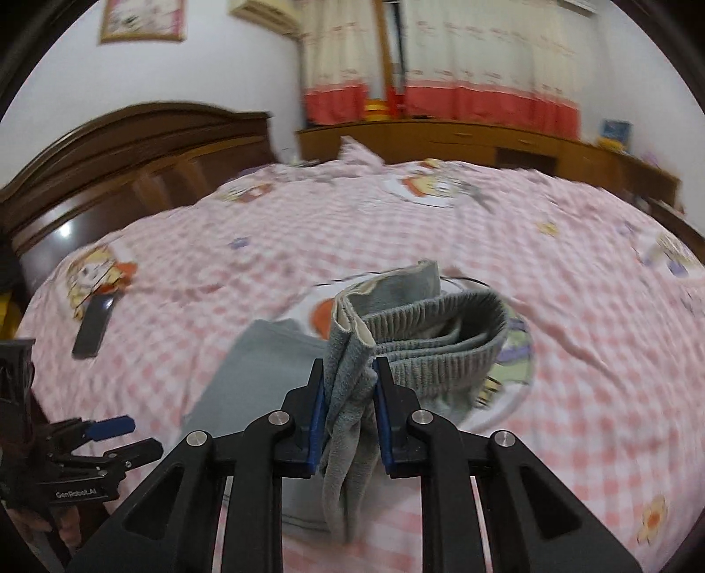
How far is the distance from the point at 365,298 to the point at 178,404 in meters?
0.249

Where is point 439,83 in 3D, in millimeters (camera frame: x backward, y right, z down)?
(-1814, 782, -1922)

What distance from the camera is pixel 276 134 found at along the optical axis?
72.88 inches

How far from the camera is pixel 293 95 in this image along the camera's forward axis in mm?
1933

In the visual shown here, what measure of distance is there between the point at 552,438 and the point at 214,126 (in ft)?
5.830

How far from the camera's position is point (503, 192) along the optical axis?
619 millimetres

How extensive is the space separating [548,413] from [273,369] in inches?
11.15

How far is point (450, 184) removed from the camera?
734 millimetres

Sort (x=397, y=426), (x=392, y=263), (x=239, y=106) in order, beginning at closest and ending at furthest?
(x=397, y=426) < (x=392, y=263) < (x=239, y=106)

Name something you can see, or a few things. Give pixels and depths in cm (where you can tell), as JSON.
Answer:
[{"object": "ribbed waistband", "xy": [440, 339]}, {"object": "grey pants", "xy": [352, 378], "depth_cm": 9.8}, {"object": "dark wooden headboard", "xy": [131, 154]}]

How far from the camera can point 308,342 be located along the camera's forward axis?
287mm

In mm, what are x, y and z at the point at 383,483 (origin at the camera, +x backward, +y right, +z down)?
(-166, 23, 139)

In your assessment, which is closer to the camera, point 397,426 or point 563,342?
point 397,426

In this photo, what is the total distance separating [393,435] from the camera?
0.074 meters

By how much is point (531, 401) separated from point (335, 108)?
251.5cm

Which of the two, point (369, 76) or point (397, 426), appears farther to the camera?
point (369, 76)

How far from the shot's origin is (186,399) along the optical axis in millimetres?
240

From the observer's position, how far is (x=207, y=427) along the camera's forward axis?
206 mm
